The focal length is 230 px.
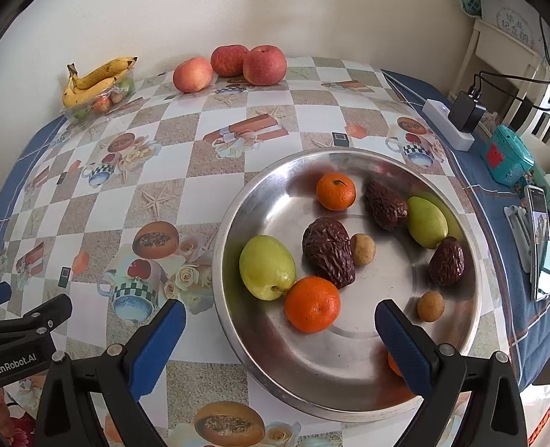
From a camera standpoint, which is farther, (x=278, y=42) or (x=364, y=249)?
(x=278, y=42)

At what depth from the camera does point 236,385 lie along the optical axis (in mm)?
136

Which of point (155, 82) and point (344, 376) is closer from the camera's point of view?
point (344, 376)

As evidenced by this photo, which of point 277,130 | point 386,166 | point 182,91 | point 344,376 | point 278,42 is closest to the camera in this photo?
point 344,376

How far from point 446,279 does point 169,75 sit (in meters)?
0.615

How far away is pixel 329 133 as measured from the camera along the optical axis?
0.270 metres

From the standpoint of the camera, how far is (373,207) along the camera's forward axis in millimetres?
200

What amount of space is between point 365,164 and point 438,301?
14.8cm

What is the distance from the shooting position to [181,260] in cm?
19.0

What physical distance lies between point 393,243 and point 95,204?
345 mm

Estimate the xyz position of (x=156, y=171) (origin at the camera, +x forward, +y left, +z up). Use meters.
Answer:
(0.247, 0.143, 0.065)

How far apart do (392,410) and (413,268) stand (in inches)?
5.08

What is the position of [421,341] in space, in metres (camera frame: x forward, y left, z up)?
(0.065, -0.056, -0.044)

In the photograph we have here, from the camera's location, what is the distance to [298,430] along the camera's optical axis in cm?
11.4

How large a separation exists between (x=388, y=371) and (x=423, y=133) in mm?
320

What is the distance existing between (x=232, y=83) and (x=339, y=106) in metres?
0.205

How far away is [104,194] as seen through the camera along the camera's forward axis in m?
0.233

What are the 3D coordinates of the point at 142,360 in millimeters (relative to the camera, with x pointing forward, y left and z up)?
(60, 47, -47)

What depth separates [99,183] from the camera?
0.244 m

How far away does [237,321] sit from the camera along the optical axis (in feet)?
0.452

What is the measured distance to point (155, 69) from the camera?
413 millimetres

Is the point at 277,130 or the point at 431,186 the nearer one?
the point at 431,186

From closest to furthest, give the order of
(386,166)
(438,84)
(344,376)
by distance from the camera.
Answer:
1. (344,376)
2. (386,166)
3. (438,84)
